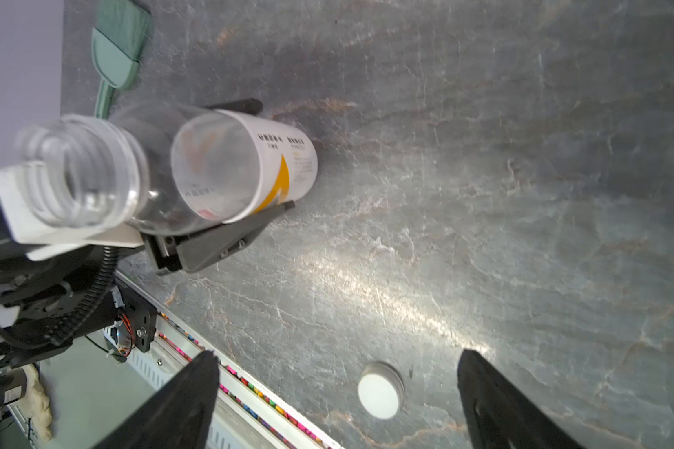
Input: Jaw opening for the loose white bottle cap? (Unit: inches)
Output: About 1.6 inches.
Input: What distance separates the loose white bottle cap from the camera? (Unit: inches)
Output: About 9.3 inches.
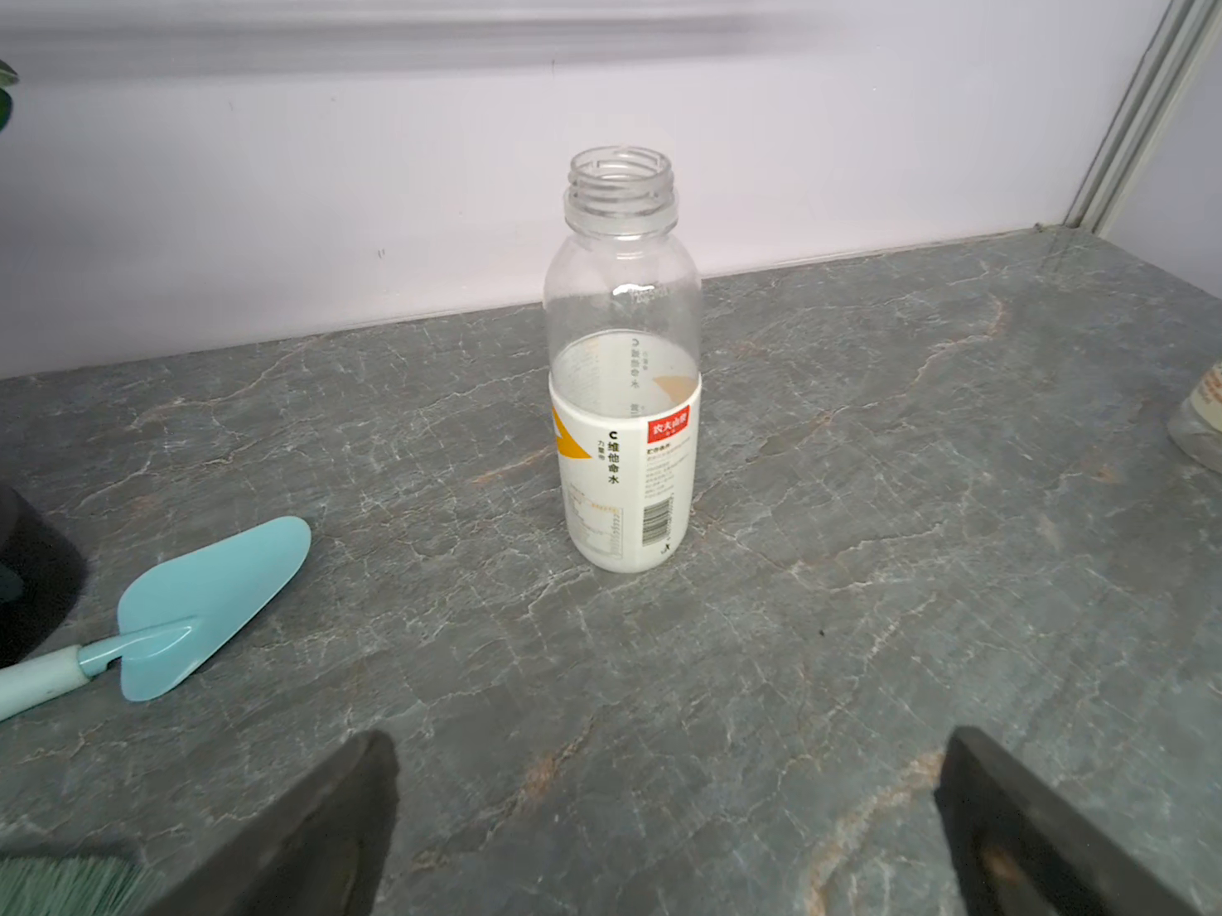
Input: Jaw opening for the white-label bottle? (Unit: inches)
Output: About 2.3 inches.
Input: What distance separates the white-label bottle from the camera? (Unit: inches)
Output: About 8.9 inches.
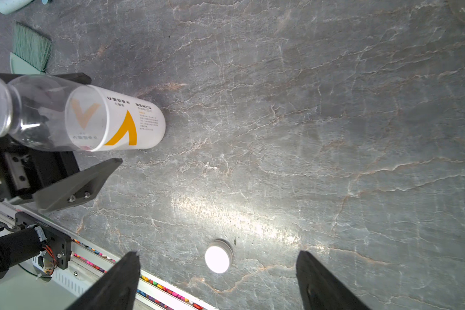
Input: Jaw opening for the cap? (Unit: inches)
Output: About 1.6 inches.
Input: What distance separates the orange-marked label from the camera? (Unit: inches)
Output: About 7.9 inches.
